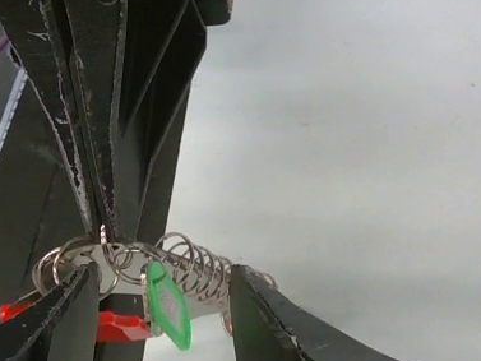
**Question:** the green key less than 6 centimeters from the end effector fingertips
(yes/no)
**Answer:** Yes

